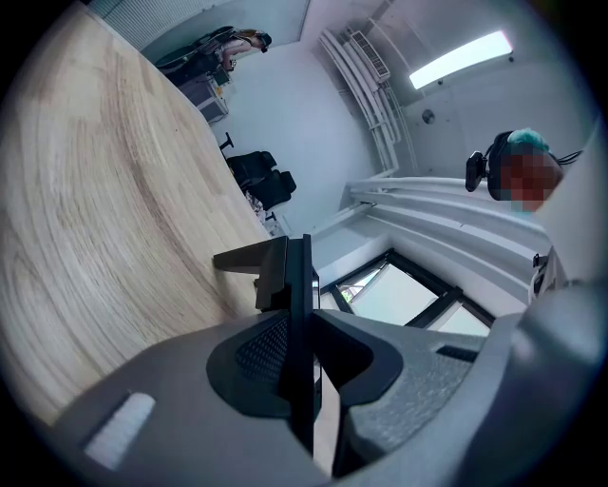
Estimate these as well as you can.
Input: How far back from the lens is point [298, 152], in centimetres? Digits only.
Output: 207.4
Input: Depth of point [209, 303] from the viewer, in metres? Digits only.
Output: 0.117
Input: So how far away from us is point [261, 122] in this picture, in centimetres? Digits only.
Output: 178.2
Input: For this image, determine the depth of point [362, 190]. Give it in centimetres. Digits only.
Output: 209.3
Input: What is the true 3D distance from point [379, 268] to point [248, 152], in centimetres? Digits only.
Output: 246.6
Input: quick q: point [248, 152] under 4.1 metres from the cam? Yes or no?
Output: yes
